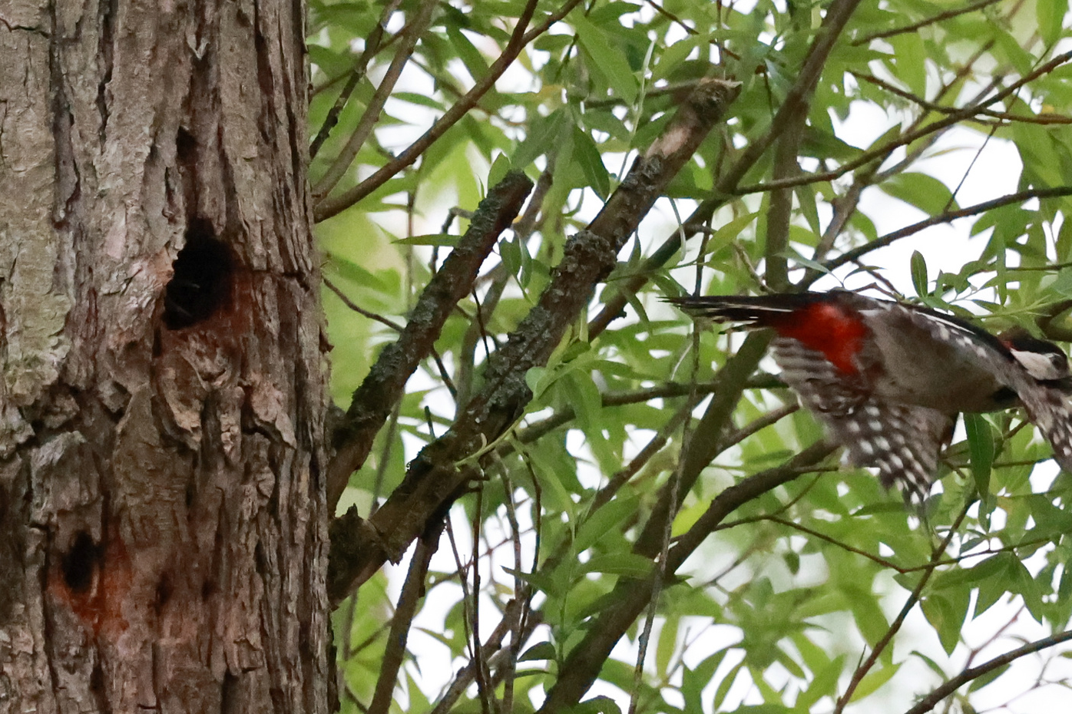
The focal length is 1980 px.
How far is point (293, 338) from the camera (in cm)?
81.6
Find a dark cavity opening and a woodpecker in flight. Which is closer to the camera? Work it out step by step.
Dark cavity opening: pixel (197, 278), depth ~ 80.6 cm
Woodpecker in flight: pixel (921, 383), depth ~ 113.2 cm
Comparison: 80.6 < 113.2
Answer: dark cavity opening
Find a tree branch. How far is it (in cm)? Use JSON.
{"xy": [544, 324], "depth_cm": 93.9}
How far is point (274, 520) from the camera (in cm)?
79.9
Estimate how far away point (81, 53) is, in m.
0.79
